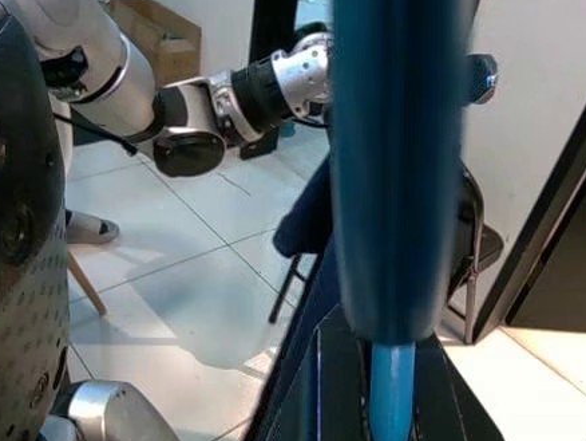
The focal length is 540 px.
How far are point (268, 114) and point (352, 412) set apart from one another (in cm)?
42.6

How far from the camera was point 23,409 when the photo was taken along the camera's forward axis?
12.33 inches

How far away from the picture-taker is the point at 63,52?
1.177 feet

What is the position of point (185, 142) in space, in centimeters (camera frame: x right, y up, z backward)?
(-9.3, 6.6, -47.4)

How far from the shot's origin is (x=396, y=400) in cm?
6.6

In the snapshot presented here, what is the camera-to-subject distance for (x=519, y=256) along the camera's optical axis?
1.19 meters

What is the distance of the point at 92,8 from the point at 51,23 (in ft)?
0.13

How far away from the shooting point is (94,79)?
39.4 cm

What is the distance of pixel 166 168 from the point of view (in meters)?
0.49

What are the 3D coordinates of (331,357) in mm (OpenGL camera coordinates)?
(6, -20, -78)

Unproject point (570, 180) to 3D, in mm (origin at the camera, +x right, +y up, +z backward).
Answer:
(574, 83, -1091)

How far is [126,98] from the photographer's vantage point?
0.43 m

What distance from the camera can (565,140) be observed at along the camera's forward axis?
3.519 feet

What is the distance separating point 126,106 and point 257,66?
0.12 m

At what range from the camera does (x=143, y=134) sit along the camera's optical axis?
1.531 ft
